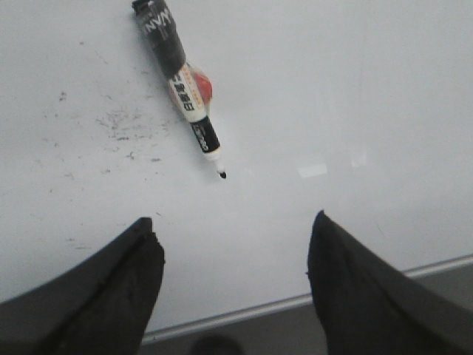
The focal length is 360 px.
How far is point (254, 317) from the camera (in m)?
0.416
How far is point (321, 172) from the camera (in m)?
0.325
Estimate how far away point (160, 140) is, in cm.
28.4
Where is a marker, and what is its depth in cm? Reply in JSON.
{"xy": [157, 22], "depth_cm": 21.2}
